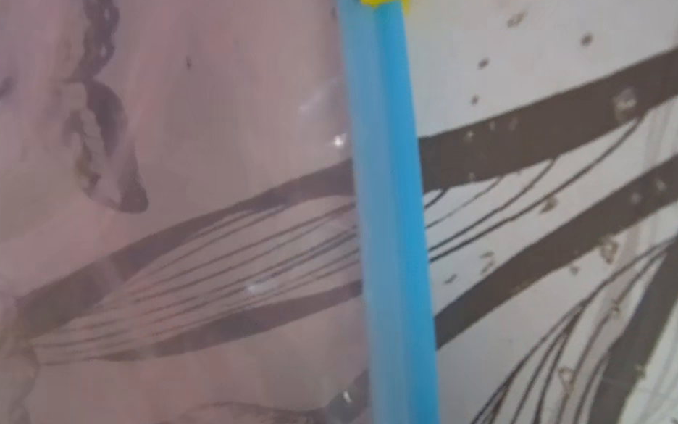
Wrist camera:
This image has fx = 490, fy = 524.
In the actual world, the spot at pixel x=494, y=25 is how far from the spot at pixel x=273, y=416, in metres? 0.085 metres
Measure the spot at pixel x=55, y=196 to the spot at pixel x=419, y=272, straight line. Measure in metres. 0.092 metres
Is the spot at pixel x=419, y=272 more in the foreground than the spot at pixel x=55, y=196? Yes
From the camera, how far is the spot at pixel x=633, y=184, in metres? 0.084 metres
In this picture, how far from the camera is the spot at pixel x=214, y=205, in metres? 0.109 metres
Are the camera and the spot at pixel x=273, y=416 more than 0.064 metres apart? Yes
